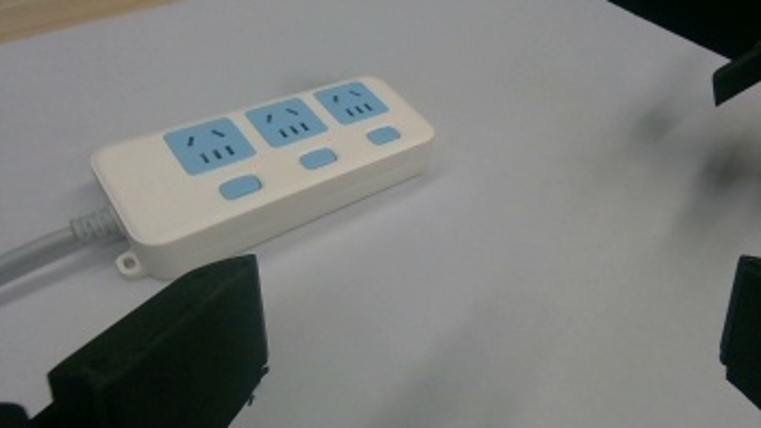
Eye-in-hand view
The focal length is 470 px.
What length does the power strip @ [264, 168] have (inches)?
6.5 inches
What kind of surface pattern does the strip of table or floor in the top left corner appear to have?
A light wood-like look
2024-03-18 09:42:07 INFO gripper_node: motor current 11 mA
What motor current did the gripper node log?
11 mA
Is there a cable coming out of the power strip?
Yes, a grey cable comes out of one end.
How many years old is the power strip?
Can't tell from the photo
